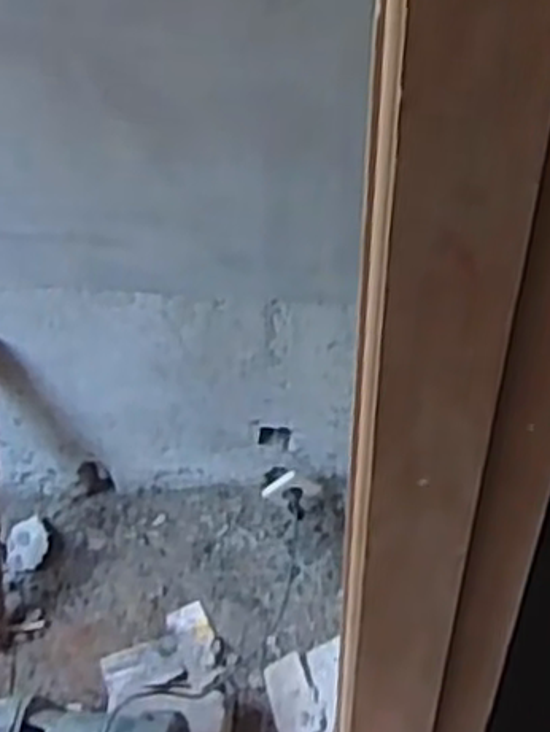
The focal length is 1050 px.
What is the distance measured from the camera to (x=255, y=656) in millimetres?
1751

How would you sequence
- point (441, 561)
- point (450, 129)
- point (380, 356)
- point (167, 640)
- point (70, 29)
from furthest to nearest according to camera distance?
point (167, 640) > point (70, 29) > point (441, 561) > point (380, 356) > point (450, 129)

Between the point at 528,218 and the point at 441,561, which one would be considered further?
the point at 441,561

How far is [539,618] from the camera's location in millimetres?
1578

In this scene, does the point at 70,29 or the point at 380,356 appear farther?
the point at 70,29

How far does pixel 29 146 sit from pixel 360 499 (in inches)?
39.11

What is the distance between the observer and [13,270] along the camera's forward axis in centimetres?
160.9

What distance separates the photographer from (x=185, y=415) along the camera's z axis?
5.918 ft

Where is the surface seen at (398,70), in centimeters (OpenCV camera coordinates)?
(4.5, -10.7, 37.8)

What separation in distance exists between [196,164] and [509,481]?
99.8 centimetres

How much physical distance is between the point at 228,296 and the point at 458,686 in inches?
39.54

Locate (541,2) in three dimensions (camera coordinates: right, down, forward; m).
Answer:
(0.090, -0.123, 0.350)

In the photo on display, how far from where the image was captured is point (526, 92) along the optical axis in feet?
1.23

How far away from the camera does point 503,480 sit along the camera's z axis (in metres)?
0.53

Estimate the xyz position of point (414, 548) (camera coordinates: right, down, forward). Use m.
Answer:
(0.076, 0.100, 0.570)

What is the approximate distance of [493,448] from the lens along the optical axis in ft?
1.67

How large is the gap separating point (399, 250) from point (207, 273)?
3.810 ft

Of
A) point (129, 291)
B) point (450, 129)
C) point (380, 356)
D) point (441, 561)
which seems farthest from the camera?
point (129, 291)

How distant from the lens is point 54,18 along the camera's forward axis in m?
1.24

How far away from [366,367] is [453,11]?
17.7cm

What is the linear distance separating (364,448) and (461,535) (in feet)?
0.28

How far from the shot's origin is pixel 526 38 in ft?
1.18

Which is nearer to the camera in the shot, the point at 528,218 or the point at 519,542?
the point at 528,218
